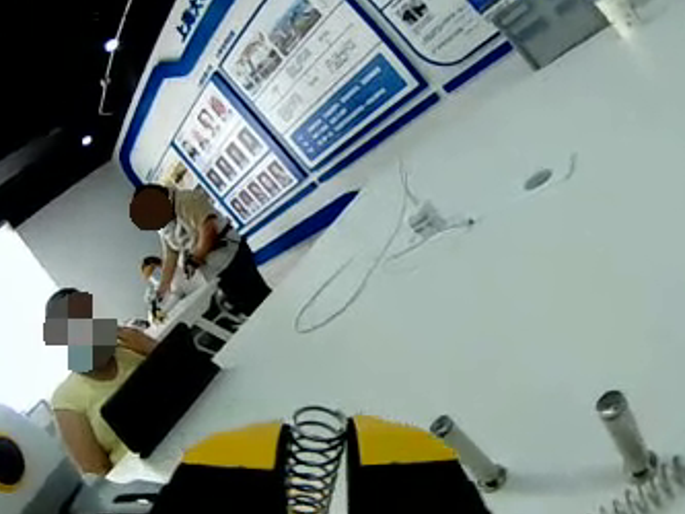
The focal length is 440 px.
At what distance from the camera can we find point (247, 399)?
1.815 feet

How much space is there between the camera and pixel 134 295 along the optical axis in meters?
4.391

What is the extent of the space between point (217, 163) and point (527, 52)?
2846 mm

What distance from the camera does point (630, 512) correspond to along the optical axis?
5.00 inches

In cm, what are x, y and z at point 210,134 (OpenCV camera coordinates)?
(-111.3, -102.6, 343.3)

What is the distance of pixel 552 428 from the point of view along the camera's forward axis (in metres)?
0.205

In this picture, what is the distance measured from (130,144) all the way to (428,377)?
4706mm

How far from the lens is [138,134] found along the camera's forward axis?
3977 mm

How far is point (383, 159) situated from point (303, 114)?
0.638 meters

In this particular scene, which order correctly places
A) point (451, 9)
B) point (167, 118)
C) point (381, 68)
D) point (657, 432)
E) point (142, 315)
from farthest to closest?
point (142, 315) → point (167, 118) → point (381, 68) → point (451, 9) → point (657, 432)

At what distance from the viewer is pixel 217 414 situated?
58.5cm

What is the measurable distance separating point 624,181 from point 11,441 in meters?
0.464

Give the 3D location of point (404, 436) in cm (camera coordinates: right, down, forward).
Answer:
(1.5, 4.4, 9.8)

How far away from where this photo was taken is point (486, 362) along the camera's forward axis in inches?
11.61

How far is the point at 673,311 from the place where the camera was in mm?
193

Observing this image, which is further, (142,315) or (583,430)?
(142,315)

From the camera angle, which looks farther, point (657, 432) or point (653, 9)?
point (653, 9)

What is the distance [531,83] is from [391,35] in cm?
153.0

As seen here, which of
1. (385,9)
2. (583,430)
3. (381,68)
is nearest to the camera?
(583,430)

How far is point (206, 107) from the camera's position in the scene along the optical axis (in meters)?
3.248

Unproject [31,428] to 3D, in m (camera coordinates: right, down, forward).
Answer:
(-0.145, 0.086, 0.155)

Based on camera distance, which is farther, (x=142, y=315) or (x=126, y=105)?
(x=142, y=315)

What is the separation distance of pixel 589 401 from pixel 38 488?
0.277 m
